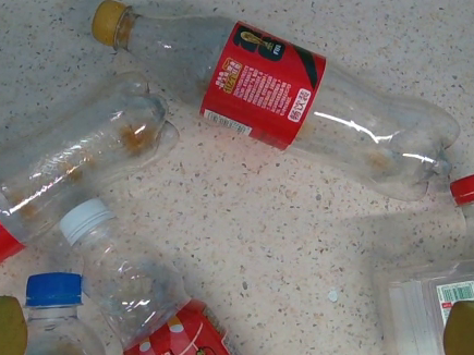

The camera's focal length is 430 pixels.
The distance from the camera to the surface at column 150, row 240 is twenty-nine centimetres.
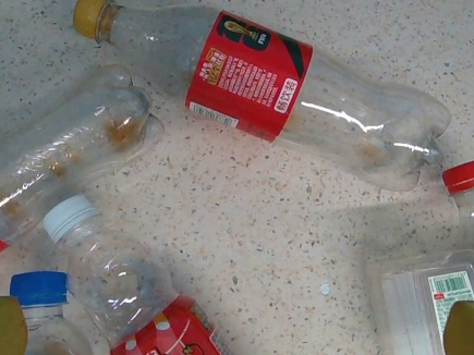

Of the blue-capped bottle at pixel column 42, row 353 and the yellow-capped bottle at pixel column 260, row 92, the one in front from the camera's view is the blue-capped bottle.
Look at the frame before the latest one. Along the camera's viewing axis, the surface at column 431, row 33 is thirty-eight centimetres out.
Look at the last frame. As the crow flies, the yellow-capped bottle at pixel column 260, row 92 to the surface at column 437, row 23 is twenty-two centimetres.
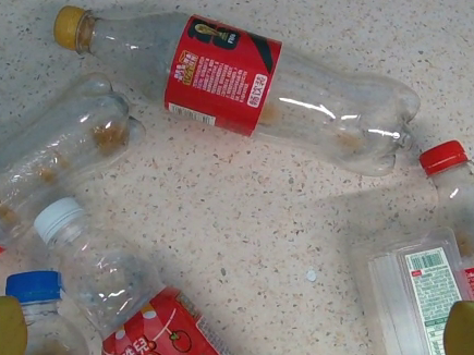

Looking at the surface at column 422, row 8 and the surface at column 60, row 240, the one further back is the surface at column 422, row 8.
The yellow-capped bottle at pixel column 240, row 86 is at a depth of twenty-seven centimetres.
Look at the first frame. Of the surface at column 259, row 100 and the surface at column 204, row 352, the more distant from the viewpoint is the surface at column 259, row 100.
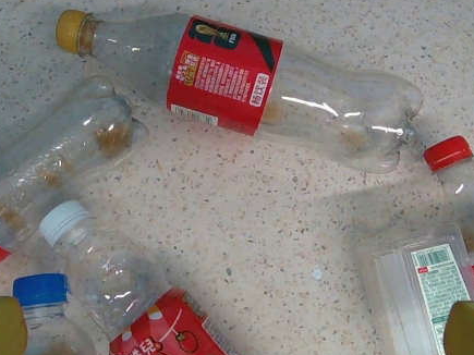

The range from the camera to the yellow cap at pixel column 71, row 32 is twenty-nine centimetres.
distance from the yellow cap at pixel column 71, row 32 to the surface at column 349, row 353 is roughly twenty-nine centimetres
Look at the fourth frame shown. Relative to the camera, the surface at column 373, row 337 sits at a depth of thirty centimetres.
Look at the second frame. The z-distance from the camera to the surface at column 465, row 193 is thirty centimetres.
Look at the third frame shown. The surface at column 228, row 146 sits thirty-three centimetres from the camera.
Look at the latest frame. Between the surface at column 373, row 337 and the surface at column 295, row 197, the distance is eleven centimetres.
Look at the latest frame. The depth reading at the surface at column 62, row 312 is twenty-five centimetres.
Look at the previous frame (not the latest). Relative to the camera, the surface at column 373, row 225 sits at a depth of thirty-two centimetres.
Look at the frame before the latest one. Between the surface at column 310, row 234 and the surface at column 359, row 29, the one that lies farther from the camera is the surface at column 359, row 29.
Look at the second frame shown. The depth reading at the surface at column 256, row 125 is twenty-seven centimetres.
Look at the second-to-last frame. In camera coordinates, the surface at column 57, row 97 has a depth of twenty-seven centimetres.
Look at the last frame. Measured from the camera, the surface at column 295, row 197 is thirty-two centimetres away.
